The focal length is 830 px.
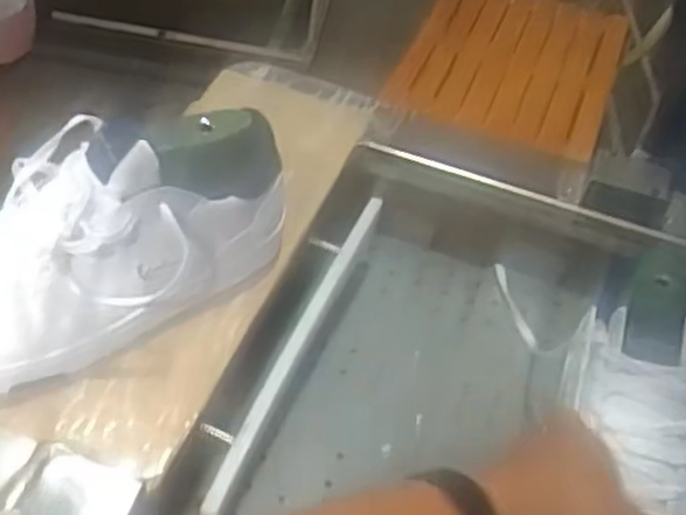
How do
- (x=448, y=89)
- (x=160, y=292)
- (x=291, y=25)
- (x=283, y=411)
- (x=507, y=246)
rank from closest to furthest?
(x=160, y=292) < (x=283, y=411) < (x=507, y=246) < (x=448, y=89) < (x=291, y=25)

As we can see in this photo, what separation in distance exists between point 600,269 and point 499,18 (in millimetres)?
586

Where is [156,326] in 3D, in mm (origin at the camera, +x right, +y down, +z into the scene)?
(-131, 48, 579)

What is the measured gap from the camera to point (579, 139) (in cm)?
104.8

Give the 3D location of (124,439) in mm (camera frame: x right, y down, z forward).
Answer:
(-140, 117, 529)

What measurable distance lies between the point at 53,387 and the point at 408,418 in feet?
0.856

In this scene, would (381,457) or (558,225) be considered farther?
(558,225)

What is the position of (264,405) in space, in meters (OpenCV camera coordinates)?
(-0.054, 0.101, 0.567)

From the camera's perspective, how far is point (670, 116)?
3.264 ft

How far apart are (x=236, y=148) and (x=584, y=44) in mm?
783

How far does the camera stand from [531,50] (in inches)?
45.95

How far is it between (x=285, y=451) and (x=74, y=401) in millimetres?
154

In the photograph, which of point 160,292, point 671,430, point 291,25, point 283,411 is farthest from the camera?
point 291,25

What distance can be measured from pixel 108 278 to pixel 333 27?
5.803 ft

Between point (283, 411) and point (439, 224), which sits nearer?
point (283, 411)

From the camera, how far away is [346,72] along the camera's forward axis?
220.3 cm

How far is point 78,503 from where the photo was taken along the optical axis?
484 millimetres

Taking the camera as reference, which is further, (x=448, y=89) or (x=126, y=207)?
(x=448, y=89)

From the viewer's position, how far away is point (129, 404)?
54.7 centimetres

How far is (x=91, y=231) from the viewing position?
1.719ft

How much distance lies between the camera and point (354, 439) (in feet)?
2.024

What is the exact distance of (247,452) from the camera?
542 millimetres

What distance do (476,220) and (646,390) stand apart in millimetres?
302
